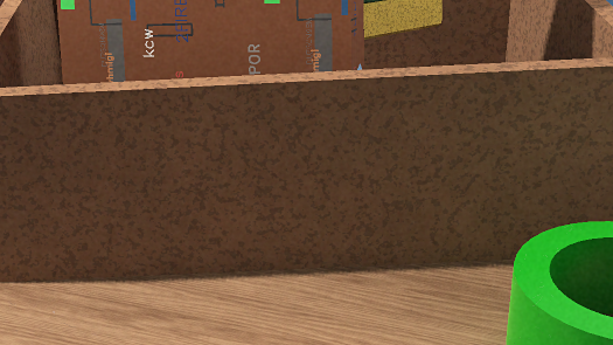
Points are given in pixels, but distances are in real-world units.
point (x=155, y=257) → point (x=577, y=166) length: 24.9 cm
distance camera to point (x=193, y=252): 58.5 cm
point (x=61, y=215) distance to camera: 56.8 cm
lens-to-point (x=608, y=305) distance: 54.9 cm
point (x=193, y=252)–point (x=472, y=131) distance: 17.5 cm
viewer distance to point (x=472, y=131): 56.2 cm
